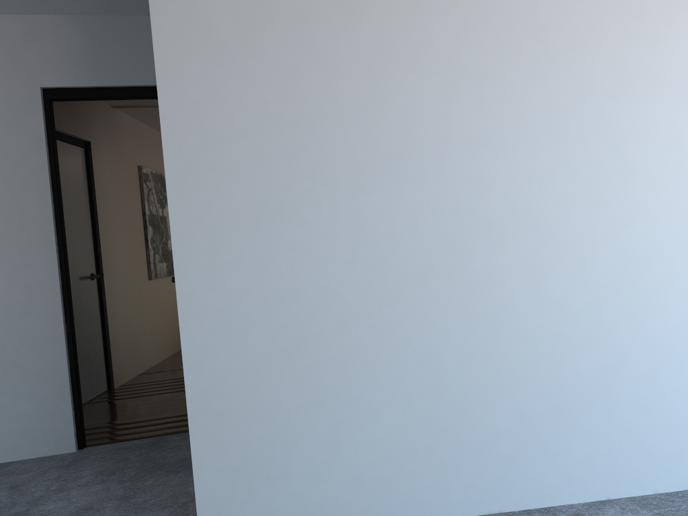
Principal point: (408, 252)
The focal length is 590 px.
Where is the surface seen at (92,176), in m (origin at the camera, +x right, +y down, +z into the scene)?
(-2.65, -0.63, 4.95)

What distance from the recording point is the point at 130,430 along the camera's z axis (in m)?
3.74

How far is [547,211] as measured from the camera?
224 cm

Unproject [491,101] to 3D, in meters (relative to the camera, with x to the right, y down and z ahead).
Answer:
(0.31, -0.57, 2.21)

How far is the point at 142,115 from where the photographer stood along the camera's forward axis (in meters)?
5.90

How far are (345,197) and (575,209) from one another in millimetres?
873

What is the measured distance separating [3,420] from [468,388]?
2760mm

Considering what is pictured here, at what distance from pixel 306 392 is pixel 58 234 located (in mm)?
2137

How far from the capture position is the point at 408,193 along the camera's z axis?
2194 mm

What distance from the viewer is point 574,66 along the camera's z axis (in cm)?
224

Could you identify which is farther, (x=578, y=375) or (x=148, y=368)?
(x=148, y=368)

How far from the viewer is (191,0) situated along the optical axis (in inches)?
83.4

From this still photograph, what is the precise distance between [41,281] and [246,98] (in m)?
2.06

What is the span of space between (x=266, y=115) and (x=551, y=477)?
1.73 m

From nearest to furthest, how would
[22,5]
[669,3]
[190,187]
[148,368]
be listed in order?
[190,187] < [669,3] < [22,5] < [148,368]

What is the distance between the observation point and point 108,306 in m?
5.02

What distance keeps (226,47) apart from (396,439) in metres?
1.56

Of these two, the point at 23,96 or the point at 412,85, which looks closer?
the point at 412,85

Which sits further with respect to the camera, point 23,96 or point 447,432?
point 23,96

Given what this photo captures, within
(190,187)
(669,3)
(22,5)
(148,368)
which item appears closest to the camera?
(190,187)

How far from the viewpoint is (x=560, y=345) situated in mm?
2253

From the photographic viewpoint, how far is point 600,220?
2.26 meters

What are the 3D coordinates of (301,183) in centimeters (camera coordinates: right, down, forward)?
(-39, -25, 216)
